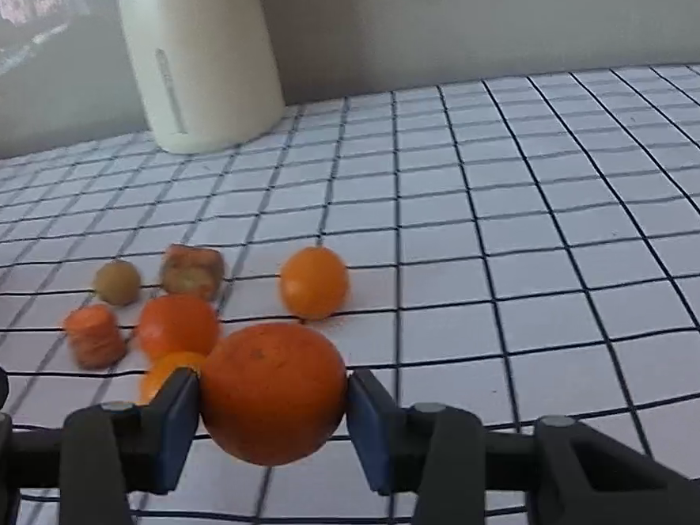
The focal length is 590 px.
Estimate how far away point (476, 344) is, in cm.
25.1
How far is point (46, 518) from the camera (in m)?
0.203
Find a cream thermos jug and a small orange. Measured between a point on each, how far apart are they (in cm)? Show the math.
Cream thermos jug: at (193, 20), depth ≈ 48.4 cm
Small orange: at (171, 321), depth ≈ 26.5 cm
Offset in the image plane ≈ 22.9 cm
Depth offset = 48.4 - 26.5 = 21.9 cm
Total distance = √(offset in the image plane² + depth offset²) = √(22.9² + 21.9²) = 31.7 cm
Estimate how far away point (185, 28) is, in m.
0.487
